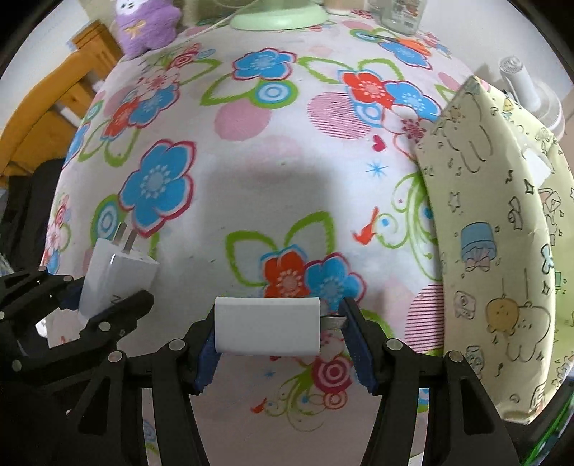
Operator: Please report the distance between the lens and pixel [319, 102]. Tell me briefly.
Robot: Depth: 6.8 inches.
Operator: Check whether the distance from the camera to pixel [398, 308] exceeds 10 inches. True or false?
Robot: false
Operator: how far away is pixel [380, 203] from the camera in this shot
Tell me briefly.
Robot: 6.0 inches, roughly.
